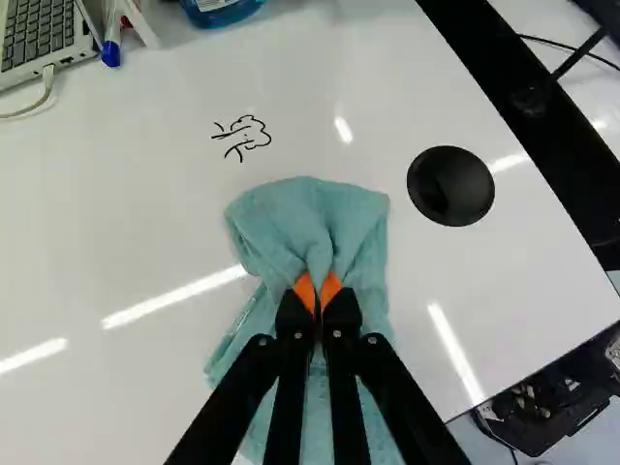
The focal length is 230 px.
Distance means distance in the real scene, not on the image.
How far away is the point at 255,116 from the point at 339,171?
116 mm

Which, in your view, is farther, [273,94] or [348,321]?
[273,94]

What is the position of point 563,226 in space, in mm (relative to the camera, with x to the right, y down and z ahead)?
(249, -16, 231)

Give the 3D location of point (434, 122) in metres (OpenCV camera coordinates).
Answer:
(0.129, -0.133, 0.257)

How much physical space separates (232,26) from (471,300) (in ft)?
1.377

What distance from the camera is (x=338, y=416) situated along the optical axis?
0.291 ft

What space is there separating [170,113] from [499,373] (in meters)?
0.422

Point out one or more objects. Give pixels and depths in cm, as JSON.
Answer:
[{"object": "small black scribble", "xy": [244, 136], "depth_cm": 25.5}, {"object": "blue-capped marker", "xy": [112, 38], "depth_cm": 27.3}, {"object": "black round disc", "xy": [449, 187], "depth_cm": 23.8}, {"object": "green towel", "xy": [308, 218], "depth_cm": 19.8}]

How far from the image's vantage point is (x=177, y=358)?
0.665ft

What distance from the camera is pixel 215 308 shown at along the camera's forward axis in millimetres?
213

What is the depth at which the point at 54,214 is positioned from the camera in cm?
23.4

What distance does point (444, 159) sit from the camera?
0.806ft

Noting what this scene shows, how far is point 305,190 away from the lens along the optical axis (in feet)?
0.689

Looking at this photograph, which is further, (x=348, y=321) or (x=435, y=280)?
(x=435, y=280)

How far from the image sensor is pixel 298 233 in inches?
7.59

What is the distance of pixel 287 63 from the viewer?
0.906ft

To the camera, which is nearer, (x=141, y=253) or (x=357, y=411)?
(x=357, y=411)

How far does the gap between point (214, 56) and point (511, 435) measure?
1224mm
